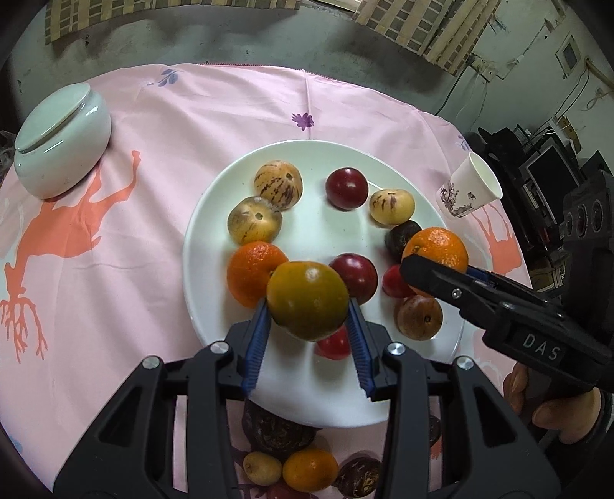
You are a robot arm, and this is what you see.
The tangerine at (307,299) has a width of 3.9 centimeters.
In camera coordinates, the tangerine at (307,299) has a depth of 10.1 centimeters.
